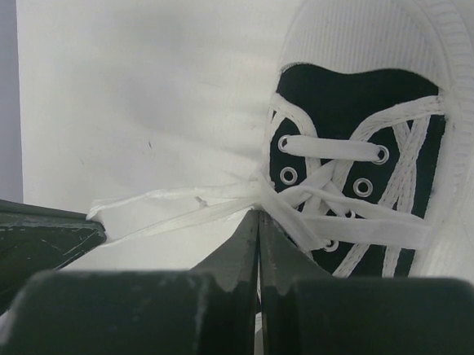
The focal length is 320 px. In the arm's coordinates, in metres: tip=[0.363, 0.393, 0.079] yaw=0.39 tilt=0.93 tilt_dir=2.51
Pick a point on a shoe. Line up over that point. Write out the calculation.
Shoe: at (372, 110)
Going straight down, the gripper lands at: (317, 196)
Offset right in the image ≈ 0.044 m
Offset up in the image ≈ 0.049 m
Image right, in the arm's axes = (cos(yaw), sin(yaw)) = (cos(0.39), sin(0.39)) = (0.925, 0.380)
Image up, in the arm's axes = (-sin(yaw), cos(yaw)) = (-0.380, 0.925)
Move = offset right × image right + offset up × image up = 0.044 × (0.925, 0.380) + 0.049 × (-0.380, 0.925) = (0.022, 0.062) m
Goal = tip + move = (0.363, 0.393) + (0.022, 0.062) = (0.385, 0.455) m
Length of the move = √(0.022² + 0.062²) = 0.066 m
Lined up to begin with (within 0.02 m)? 0.066 ≥ 0.02, so no
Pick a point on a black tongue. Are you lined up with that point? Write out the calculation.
Black tongue: at (338, 100)
Going straight down, the gripper lands at: (317, 196)
Offset right in the image ≈ 0.029 m
Offset up in the image ≈ 0.054 m
Image right, in the arm's axes = (cos(yaw), sin(yaw)) = (cos(0.39), sin(0.39)) = (0.925, 0.380)
Image up, in the arm's axes = (-sin(yaw), cos(yaw)) = (-0.380, 0.925)
Move = offset right × image right + offset up × image up = 0.029 × (0.925, 0.380) + 0.054 × (-0.380, 0.925) = (0.006, 0.061) m
Goal = tip + move = (0.363, 0.393) + (0.006, 0.061) = (0.369, 0.454) m
Length of the move = √(0.006² + 0.061²) = 0.061 m
Lined up (within 0.02 m)? 0.061 ≥ 0.02, so no
